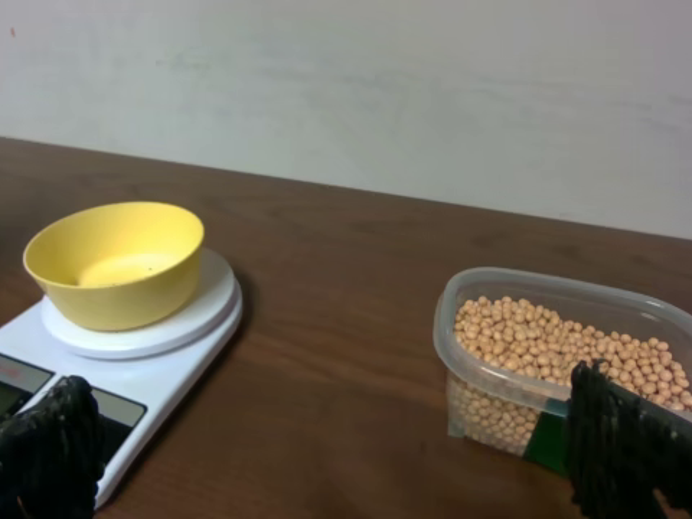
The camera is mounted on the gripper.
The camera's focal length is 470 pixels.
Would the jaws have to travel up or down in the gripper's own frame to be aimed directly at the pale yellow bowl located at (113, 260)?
down
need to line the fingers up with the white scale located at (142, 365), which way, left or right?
left
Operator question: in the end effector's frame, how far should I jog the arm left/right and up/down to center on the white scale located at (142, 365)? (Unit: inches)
4.8 left; 4.8 down
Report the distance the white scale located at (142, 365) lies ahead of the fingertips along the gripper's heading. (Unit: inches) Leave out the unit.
7.0
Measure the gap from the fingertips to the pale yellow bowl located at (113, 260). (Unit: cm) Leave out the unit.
32.1
